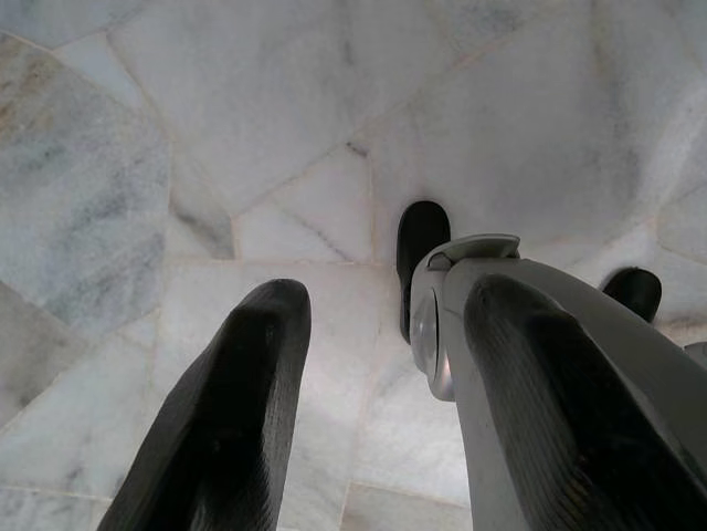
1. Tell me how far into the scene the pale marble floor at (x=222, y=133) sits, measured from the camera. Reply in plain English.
Estimated at 63.8 cm.
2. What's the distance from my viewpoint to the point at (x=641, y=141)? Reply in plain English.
Around 61.3 cm.
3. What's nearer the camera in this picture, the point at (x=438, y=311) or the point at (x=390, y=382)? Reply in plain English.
The point at (x=438, y=311) is nearer the lens.
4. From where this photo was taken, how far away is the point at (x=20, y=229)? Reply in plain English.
Maybe 67.7 cm.
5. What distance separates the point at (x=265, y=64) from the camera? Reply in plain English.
That's 62.5 cm.
